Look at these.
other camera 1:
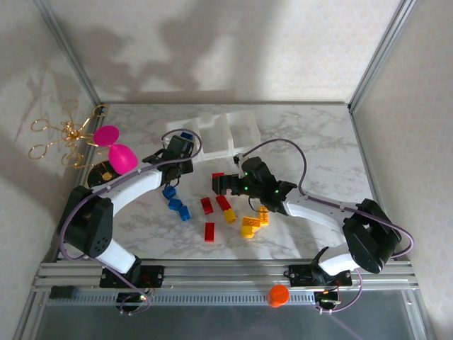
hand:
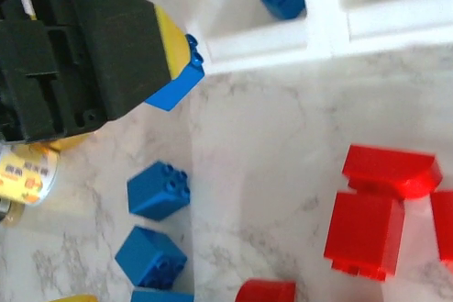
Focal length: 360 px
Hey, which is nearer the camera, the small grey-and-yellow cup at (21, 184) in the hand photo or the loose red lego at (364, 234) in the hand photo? the loose red lego
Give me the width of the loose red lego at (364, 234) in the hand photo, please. 4.0 cm
